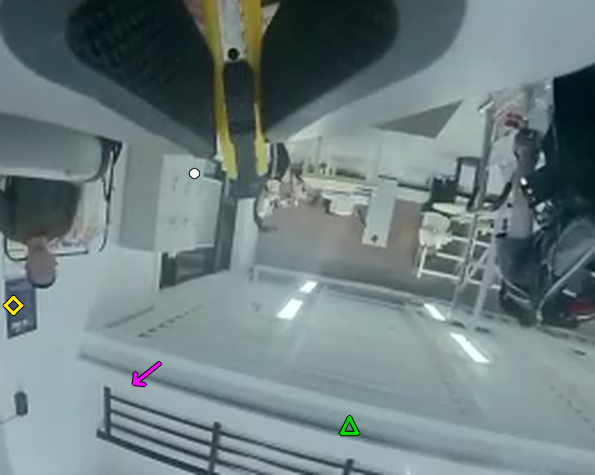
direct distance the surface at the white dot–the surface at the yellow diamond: 2.4 m
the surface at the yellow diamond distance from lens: 2.0 m
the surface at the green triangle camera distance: 2.5 m
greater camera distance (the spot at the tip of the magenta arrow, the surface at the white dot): the surface at the white dot
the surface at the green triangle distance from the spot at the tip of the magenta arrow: 1.9 m
